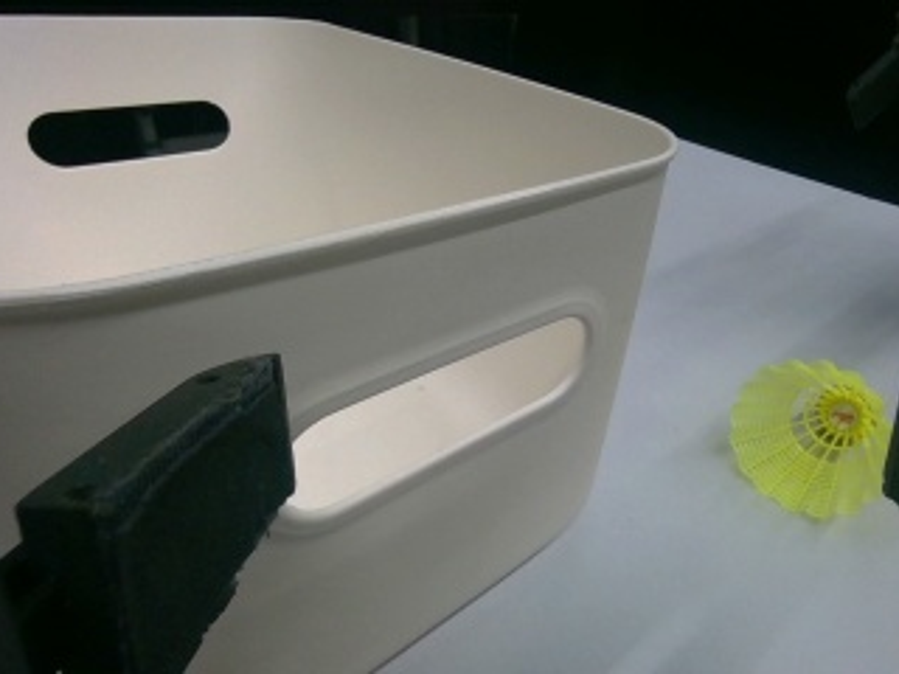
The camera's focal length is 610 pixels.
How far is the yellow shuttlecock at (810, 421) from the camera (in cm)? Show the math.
Actual span ≈ 6.3 cm
Endpoints: (810, 363), (810, 515)
Apparent span = 515 - 363 = 152 px
Depth = focal length × actual span / apparent span = 610 × 6.3 / 152 = 25.3 cm
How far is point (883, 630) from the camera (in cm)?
21.2
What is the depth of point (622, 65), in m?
0.92
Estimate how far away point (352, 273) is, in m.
0.11
